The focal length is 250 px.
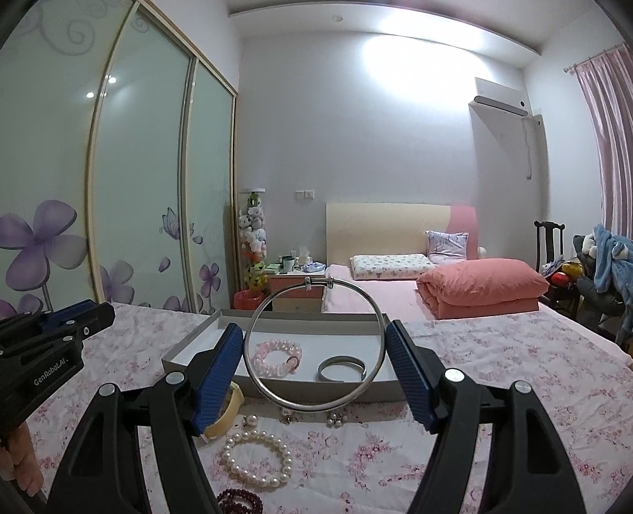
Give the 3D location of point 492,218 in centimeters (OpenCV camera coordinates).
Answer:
(182.6, -40.4, 216.4)

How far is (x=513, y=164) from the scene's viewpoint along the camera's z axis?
2.06 m

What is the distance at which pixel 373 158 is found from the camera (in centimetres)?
219.9

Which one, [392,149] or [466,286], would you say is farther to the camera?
[392,149]

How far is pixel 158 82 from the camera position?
3.400 ft

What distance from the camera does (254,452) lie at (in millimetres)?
185

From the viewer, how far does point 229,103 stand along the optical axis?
2.04m

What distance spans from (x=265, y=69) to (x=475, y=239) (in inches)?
108.29

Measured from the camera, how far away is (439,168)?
2.15m

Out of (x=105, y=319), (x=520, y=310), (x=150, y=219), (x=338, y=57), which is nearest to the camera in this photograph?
(x=105, y=319)

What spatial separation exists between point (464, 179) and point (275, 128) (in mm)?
1927

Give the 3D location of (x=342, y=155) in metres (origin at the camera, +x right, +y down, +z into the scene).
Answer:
(0.240, -0.941, 2.217)

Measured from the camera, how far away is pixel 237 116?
2.22m

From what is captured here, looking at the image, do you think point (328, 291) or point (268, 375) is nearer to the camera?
point (268, 375)

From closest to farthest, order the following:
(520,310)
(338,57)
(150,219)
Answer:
(520,310) → (150,219) → (338,57)

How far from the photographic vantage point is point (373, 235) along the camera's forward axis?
2226 mm

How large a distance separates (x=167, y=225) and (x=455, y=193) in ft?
8.03

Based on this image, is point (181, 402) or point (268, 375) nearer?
point (181, 402)

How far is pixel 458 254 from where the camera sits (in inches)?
80.64

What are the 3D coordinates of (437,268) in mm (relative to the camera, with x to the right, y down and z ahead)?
(687, 66, 1329)

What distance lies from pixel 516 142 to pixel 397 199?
1.73 m

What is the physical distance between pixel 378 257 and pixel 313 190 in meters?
0.84

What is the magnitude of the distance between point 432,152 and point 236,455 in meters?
2.59
